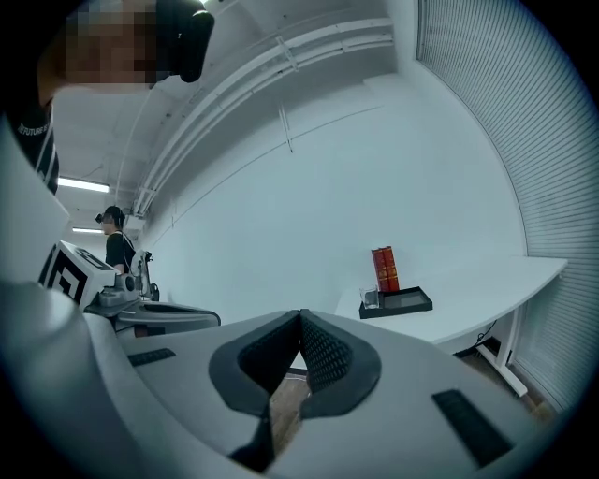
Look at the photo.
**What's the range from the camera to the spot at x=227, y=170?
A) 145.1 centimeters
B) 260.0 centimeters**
A

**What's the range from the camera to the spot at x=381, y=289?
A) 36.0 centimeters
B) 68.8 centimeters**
B

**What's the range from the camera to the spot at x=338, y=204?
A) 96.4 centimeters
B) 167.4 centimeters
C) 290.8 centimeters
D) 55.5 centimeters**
A

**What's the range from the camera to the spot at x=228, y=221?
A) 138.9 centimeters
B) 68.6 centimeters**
A

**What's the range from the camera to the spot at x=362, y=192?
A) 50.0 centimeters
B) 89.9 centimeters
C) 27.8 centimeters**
B

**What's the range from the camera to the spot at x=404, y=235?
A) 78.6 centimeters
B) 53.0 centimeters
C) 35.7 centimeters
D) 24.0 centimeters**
A

